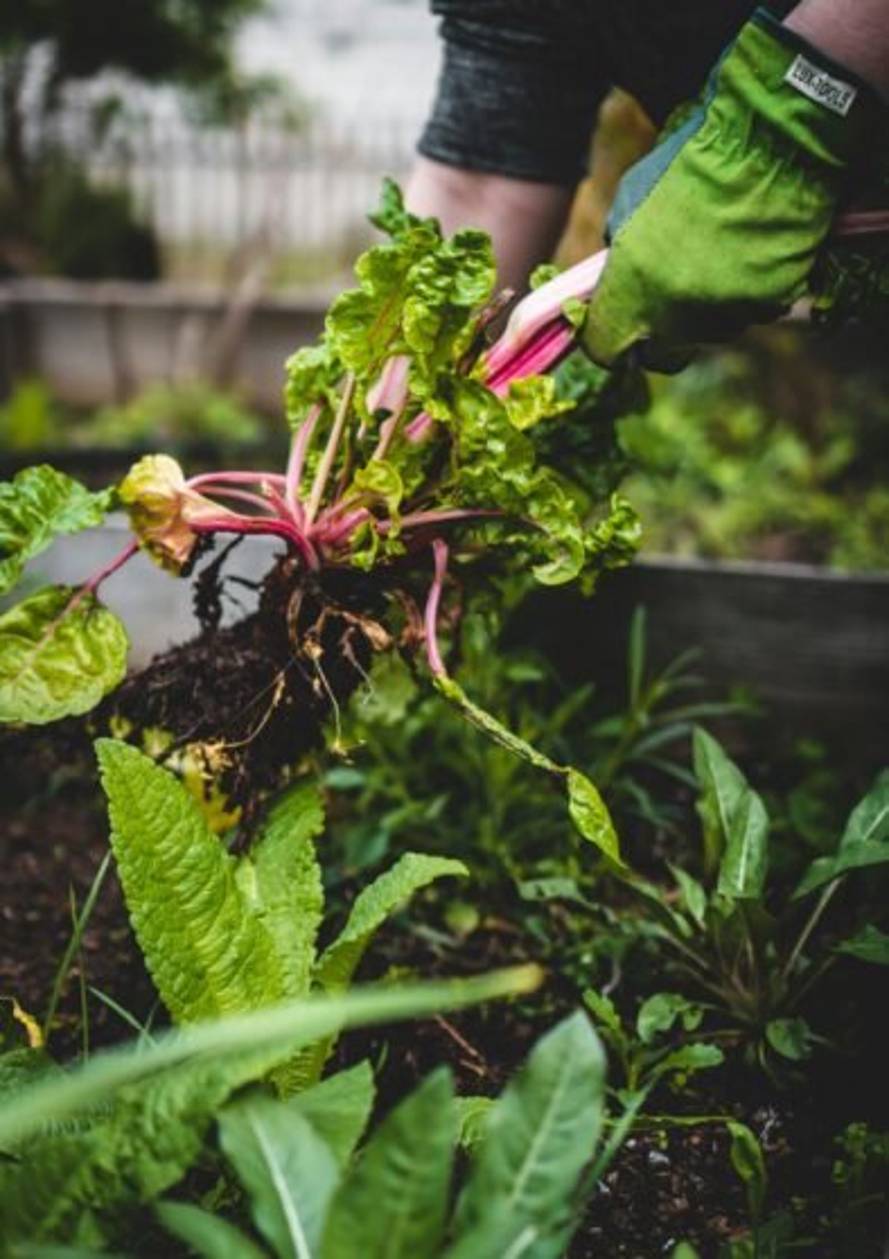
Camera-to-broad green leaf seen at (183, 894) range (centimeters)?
82.1 centimetres.

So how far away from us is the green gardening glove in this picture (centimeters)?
87.3 centimetres.

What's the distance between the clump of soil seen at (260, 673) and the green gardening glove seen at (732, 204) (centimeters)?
34.2 centimetres.

